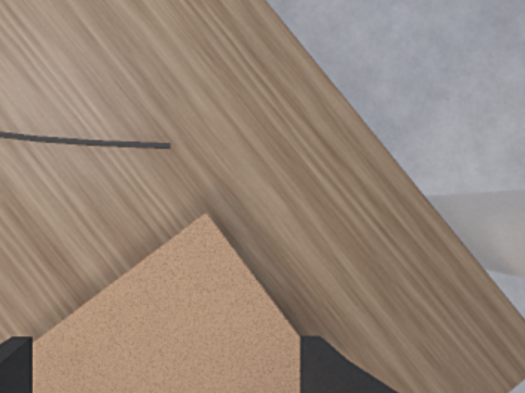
What advance is still needed to bring the fingertips level with the box near (168, 378)?
1. 7.0 in
2. 13.5 in
Answer: 1
up or down in the picture so the gripper points at the box near (168, 378)
1. down
2. up
Answer: 1
